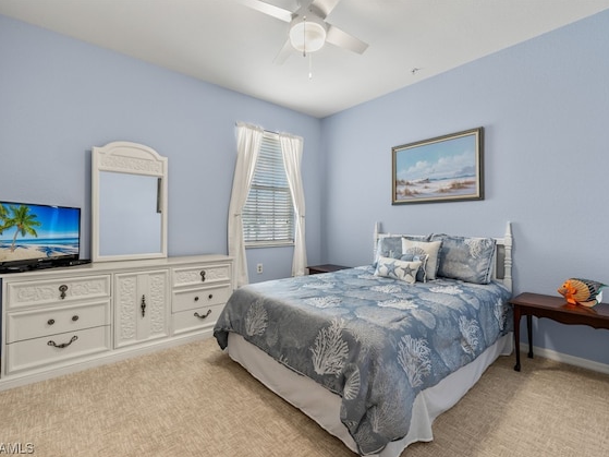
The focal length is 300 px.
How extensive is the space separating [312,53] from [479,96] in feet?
5.76

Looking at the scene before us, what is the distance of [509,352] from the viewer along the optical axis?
2.72 meters

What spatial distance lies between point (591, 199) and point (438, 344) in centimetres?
191

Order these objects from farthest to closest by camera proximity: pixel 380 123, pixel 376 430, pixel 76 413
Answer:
pixel 380 123
pixel 76 413
pixel 376 430

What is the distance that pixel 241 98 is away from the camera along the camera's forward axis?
3.87 m

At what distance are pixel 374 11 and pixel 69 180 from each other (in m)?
2.99

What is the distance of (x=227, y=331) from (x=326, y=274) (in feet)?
3.62

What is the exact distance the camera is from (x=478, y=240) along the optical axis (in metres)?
2.86

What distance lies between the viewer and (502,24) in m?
2.51

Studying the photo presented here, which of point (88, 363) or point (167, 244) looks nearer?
point (88, 363)

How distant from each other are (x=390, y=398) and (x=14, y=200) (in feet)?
10.5

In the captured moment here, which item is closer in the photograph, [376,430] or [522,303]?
[376,430]

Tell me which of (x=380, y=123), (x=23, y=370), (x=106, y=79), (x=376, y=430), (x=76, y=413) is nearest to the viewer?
(x=376, y=430)

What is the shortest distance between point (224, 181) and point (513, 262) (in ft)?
10.7

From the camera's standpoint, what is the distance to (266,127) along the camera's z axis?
163 inches

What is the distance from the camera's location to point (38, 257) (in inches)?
93.7

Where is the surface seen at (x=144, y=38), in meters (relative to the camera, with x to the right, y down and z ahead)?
(-1.47, -1.74, 2.77)

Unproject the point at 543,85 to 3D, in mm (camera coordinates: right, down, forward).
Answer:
(2121, -1269, 2651)

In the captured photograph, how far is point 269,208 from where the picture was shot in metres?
4.28

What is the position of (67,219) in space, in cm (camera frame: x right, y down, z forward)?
(-203, -8, 259)

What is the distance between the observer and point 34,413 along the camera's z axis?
6.10ft

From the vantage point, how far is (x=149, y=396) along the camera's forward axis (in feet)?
6.77

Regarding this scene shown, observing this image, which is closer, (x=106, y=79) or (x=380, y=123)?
(x=106, y=79)
